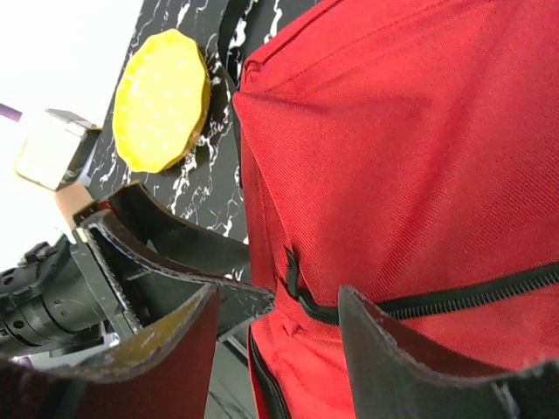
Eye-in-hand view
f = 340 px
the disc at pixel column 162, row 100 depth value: 454 mm
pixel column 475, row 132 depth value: 175 mm
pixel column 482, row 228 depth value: 172 mm
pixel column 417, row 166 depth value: 189 mm
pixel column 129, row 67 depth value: 484 mm
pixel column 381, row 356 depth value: 91 mm
